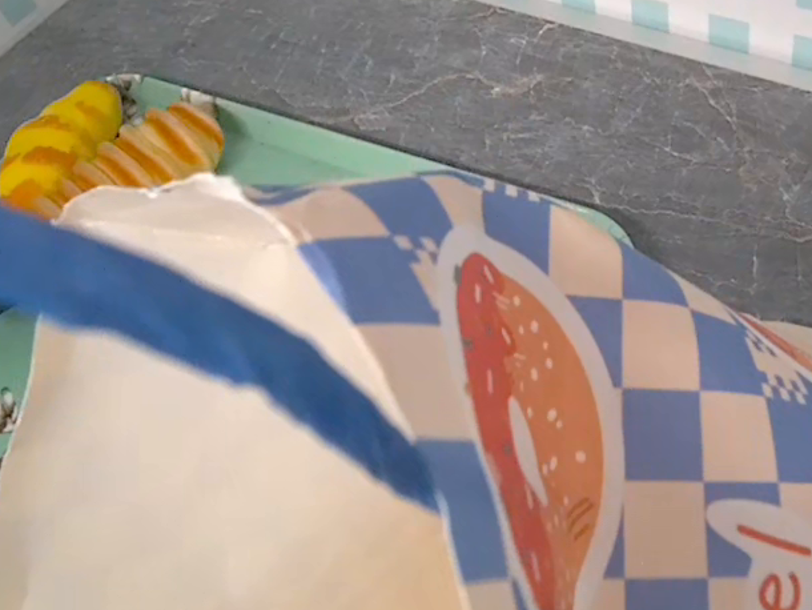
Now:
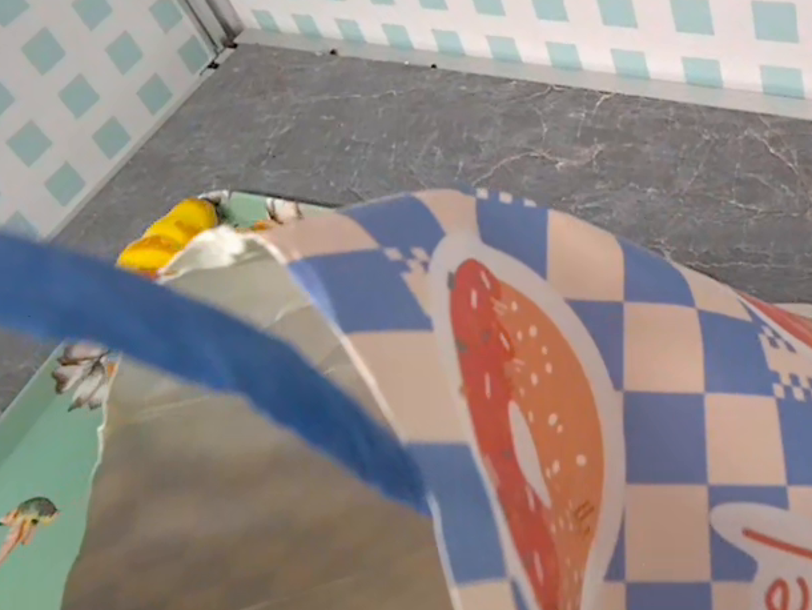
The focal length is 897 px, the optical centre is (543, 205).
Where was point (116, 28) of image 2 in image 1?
out of view
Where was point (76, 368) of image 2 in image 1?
out of view
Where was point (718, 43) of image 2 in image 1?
out of view
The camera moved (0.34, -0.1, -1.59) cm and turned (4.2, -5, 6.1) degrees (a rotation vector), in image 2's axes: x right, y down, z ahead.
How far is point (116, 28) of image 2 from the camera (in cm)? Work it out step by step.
In image 1: out of view, so can't triangulate
Depth by eye: about 85.8 cm
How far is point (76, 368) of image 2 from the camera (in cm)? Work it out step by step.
In image 1: out of view, so can't triangulate
Depth by eye: about 63.0 cm
